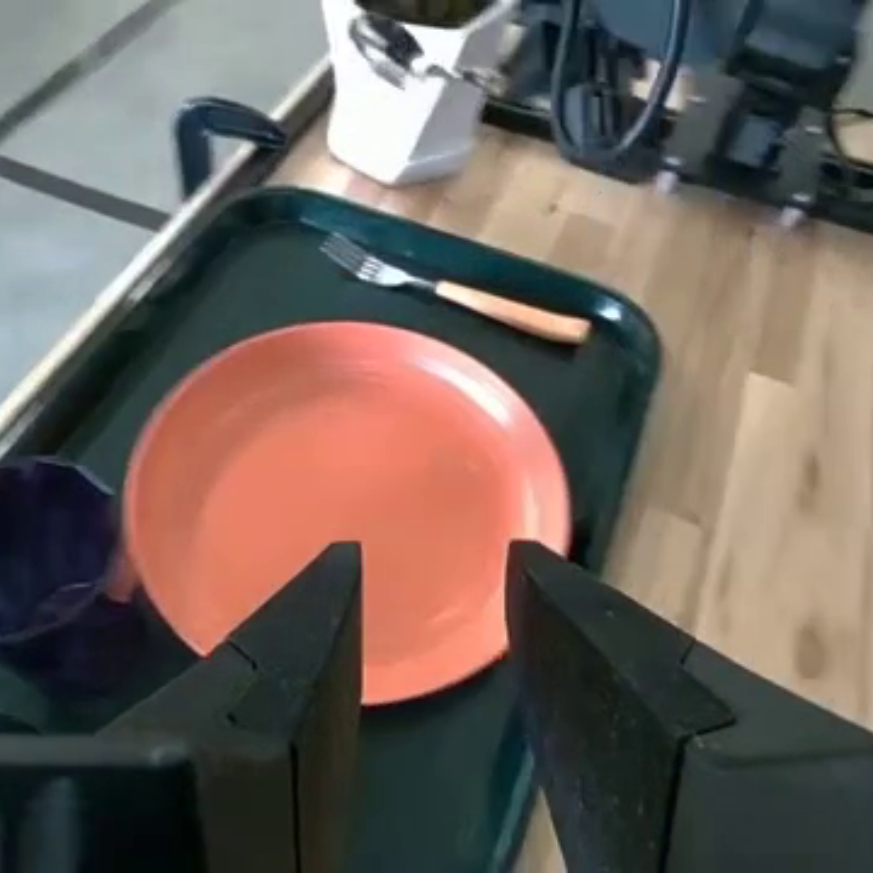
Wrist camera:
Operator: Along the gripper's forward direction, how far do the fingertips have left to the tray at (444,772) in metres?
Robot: 0.219m
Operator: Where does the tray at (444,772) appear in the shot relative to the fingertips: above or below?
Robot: below
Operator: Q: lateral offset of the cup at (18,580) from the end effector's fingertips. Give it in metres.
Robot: 0.193m to the left
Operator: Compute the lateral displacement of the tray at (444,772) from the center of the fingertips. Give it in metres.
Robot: 0.026m to the right
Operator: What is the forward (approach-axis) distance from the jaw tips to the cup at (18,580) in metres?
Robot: 0.257m
